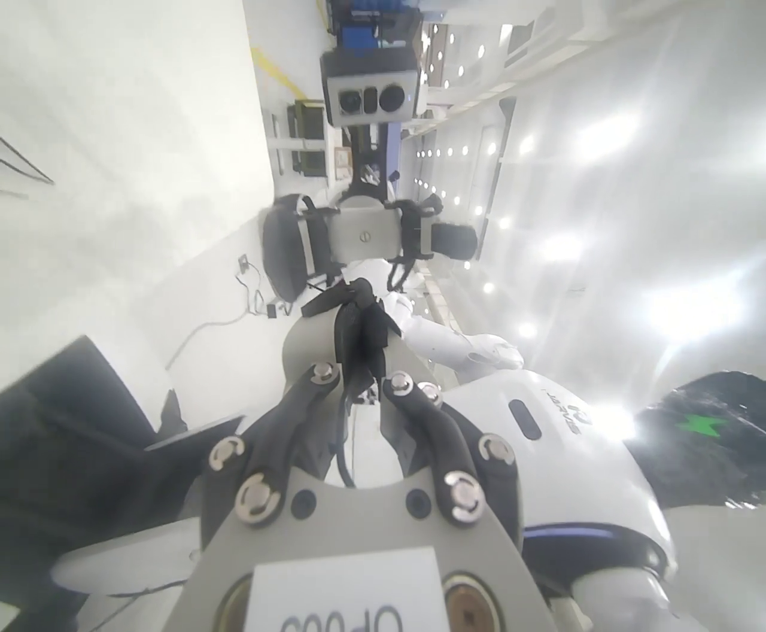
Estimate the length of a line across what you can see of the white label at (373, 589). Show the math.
Actual size ≈ 3.3 cm
Edges: (252, 589), (441, 589)
Size in pixels = 441 − 252 = 189 px
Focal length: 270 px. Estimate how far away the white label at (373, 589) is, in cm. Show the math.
Distance from the camera = focal length × actual size / size in pixels = 270 × 3.3 / 189 = 4.7 cm
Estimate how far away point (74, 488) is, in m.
0.486
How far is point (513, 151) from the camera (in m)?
5.092
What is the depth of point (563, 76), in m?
4.143
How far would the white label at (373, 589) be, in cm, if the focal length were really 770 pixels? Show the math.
Distance from the camera = focal length × actual size / size in pixels = 770 × 3.3 / 189 = 13.4 cm
